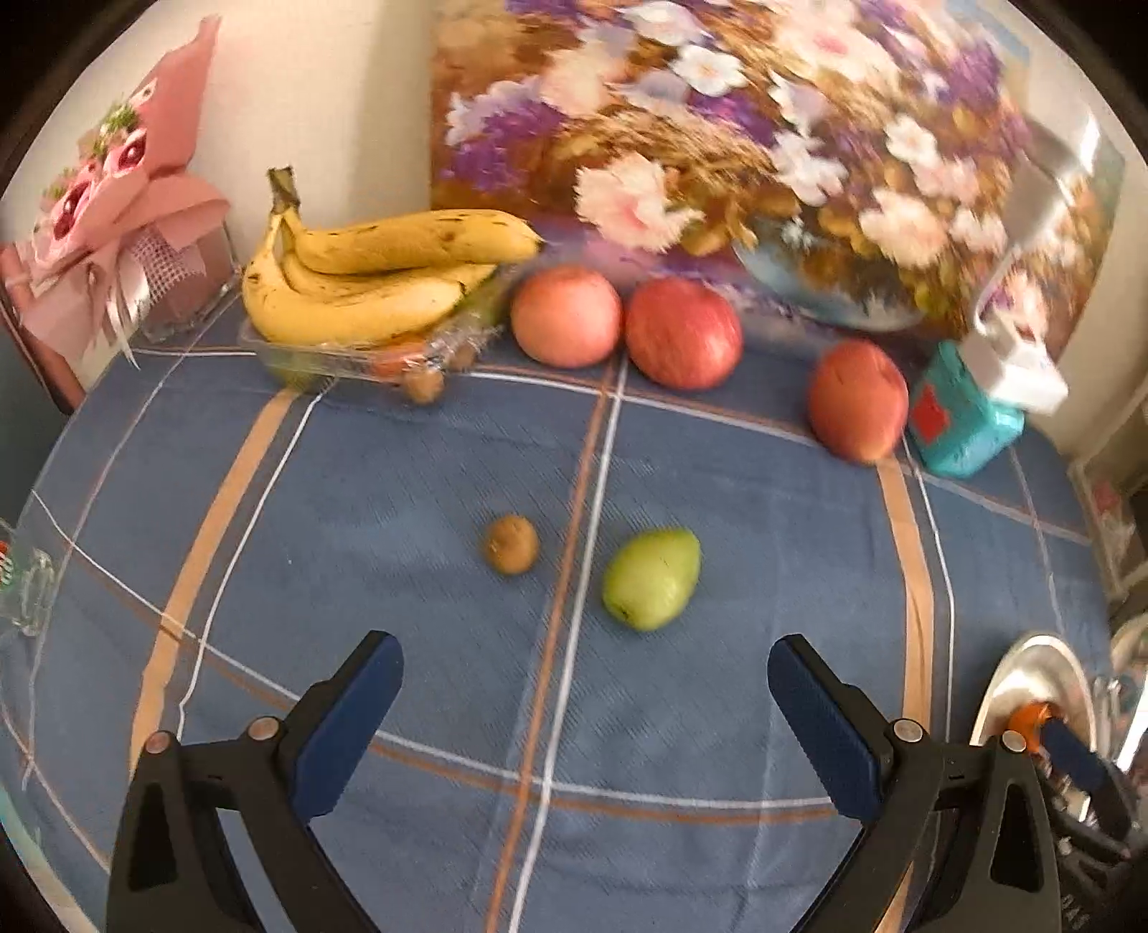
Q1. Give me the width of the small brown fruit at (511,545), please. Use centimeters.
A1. 2.7 cm

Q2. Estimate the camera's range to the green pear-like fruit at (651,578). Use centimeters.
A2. 18.2 cm

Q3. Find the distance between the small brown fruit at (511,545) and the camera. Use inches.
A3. 7.8 in

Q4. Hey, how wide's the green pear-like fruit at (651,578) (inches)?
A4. 1.6 in

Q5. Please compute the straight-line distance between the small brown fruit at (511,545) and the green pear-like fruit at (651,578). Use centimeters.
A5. 6.5 cm

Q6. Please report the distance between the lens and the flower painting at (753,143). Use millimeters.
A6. 198 mm

